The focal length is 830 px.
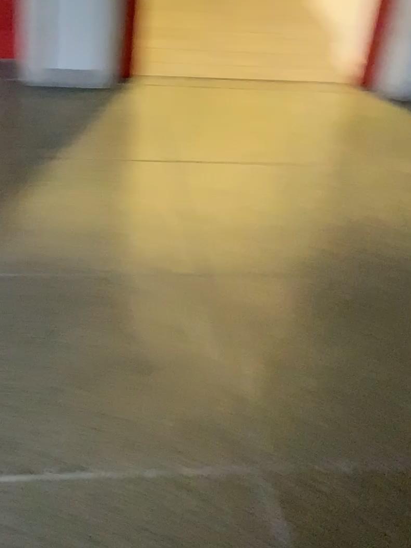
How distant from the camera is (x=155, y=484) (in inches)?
66.9

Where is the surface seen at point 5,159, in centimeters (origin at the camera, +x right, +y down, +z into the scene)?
(-67, -38, 274)

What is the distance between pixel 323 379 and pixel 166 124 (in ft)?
4.68

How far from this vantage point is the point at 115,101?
10.7 ft

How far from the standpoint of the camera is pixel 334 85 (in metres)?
3.66

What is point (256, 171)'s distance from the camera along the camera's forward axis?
2.89 metres

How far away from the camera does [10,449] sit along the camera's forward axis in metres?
1.73

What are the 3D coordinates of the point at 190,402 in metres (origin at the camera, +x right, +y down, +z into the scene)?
(-0.04, 0.29, 1.91)

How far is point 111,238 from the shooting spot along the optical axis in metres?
2.42

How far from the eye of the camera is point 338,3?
13.9ft

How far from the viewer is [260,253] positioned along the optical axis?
96.7 inches

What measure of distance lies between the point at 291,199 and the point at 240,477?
4.02 feet

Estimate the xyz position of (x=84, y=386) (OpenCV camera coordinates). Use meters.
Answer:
(-0.28, 0.26, 1.90)

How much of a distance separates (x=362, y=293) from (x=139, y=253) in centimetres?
64

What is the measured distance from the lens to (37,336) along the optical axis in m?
2.02
